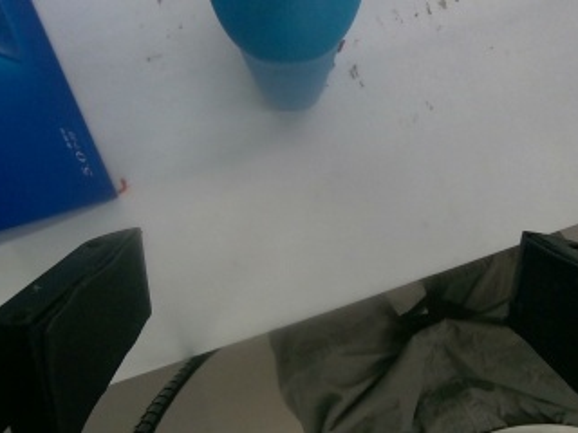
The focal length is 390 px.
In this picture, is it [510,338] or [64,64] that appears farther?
[510,338]

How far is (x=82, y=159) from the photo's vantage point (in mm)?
257

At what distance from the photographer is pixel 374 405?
1.426 feet

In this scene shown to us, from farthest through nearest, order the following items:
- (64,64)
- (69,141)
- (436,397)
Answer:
(436,397), (64,64), (69,141)

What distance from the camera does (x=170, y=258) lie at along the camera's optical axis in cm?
29.9

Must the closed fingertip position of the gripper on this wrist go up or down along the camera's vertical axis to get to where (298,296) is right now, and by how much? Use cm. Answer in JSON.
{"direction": "down", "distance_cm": 5.6}

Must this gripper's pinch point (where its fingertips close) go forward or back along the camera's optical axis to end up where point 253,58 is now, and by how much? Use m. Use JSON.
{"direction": "forward", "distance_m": 0.022}

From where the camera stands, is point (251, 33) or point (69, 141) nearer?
point (251, 33)

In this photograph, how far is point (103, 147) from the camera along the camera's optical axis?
283mm

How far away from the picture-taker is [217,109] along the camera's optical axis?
281 mm

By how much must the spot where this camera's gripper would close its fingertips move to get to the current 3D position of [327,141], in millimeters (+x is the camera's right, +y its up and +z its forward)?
(19, 61, 173)

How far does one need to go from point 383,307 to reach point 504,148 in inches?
8.74

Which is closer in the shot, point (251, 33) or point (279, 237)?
point (251, 33)

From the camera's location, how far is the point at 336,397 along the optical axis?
433 millimetres

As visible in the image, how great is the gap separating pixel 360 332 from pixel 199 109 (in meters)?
0.29

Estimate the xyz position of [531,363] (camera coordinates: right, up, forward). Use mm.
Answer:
(255, -154, 409)

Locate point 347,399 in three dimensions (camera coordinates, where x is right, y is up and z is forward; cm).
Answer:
(6.5, -20.4, 43.4)

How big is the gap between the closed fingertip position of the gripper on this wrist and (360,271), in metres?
0.20

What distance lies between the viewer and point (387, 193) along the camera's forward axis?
0.962ft

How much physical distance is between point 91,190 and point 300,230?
148 mm

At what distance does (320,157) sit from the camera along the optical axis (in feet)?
0.94

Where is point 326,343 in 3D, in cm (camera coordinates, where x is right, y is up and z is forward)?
(4.0, -13.8, 42.3)

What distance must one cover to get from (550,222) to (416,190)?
10.8 centimetres

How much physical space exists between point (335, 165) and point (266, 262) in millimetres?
90

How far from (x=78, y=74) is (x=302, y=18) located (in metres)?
0.22

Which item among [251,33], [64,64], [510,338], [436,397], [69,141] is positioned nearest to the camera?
[251,33]

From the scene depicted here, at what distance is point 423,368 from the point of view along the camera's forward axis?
17.65 inches
